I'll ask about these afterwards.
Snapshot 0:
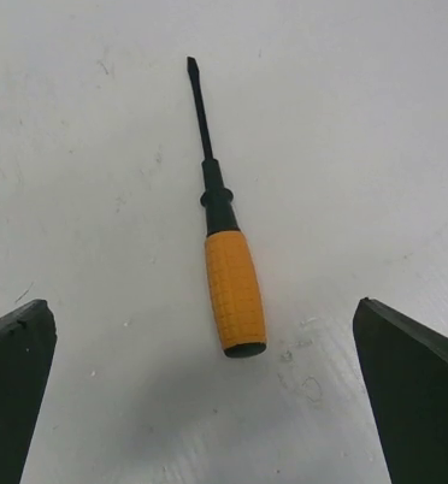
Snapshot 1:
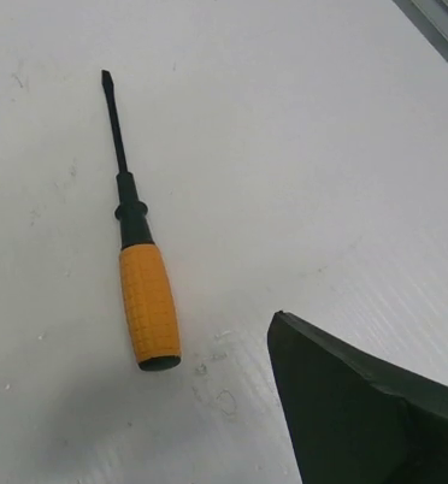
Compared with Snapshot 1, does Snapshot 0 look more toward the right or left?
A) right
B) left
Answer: B) left
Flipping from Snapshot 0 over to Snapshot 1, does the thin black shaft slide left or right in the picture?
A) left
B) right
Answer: A) left
